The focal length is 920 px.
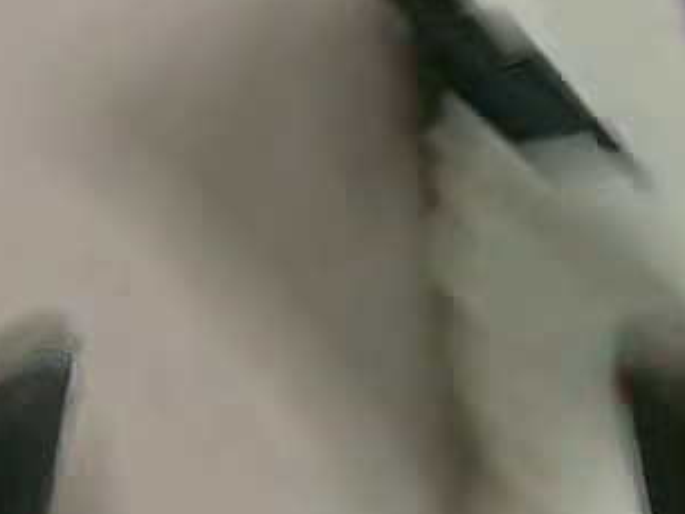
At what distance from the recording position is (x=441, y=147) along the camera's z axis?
33.4cm

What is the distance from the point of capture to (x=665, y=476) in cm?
9.6

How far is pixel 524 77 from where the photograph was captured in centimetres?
35.9

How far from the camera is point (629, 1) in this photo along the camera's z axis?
18.48 inches

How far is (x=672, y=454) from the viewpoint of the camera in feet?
0.315

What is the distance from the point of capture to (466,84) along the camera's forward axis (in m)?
0.340

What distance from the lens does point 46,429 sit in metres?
0.095
